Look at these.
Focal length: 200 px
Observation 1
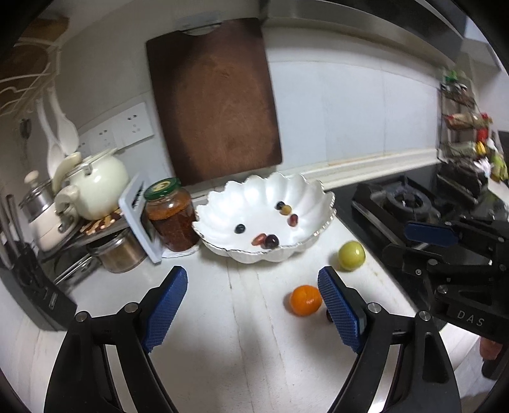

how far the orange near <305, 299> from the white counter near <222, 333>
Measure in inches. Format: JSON {"value_in": 5.0}
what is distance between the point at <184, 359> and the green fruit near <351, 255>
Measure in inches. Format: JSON {"value_in": 11.7}
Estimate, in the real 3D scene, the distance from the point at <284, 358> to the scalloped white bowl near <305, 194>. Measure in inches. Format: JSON {"value_in": 13.9}
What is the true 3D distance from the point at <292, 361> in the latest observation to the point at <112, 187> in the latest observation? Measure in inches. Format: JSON {"value_in": 17.3}
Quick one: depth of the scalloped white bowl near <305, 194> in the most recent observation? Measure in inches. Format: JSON {"value_in": 17.8}
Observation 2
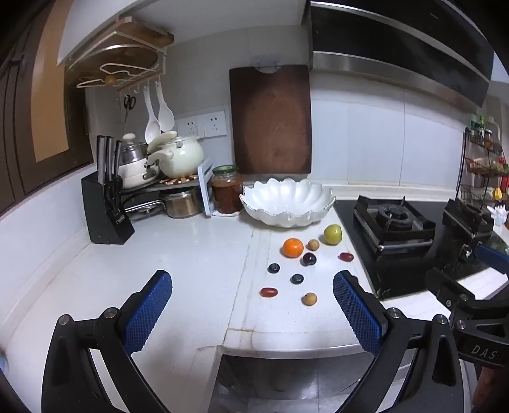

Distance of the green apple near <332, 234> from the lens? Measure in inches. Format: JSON {"value_in": 16.8}
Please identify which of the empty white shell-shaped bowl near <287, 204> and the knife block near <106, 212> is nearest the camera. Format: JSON {"value": "knife block"}
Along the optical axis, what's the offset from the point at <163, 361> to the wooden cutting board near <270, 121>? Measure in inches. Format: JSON {"value_in": 15.2}
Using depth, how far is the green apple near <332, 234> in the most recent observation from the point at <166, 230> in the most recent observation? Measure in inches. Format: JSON {"value_in": 18.8}
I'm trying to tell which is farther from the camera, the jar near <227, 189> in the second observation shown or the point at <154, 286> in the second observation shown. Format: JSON {"value": "jar near <227, 189> in the second observation shown"}
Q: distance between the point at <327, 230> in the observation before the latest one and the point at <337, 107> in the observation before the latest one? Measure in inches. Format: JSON {"value_in": 14.0}
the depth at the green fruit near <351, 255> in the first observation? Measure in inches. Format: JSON {"value_in": 10.7}
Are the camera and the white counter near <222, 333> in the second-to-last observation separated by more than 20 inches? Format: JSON {"value": false}
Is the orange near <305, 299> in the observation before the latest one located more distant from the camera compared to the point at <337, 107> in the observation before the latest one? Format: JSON {"value": false}
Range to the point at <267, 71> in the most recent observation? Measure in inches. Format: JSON {"value_in": 20.7}
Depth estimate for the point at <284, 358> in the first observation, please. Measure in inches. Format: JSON {"value_in": 7.9}
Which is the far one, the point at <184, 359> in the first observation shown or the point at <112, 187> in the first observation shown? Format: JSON {"value": "point at <112, 187> in the first observation shown"}
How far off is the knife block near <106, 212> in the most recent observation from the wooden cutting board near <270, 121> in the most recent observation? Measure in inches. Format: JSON {"value_in": 23.3}
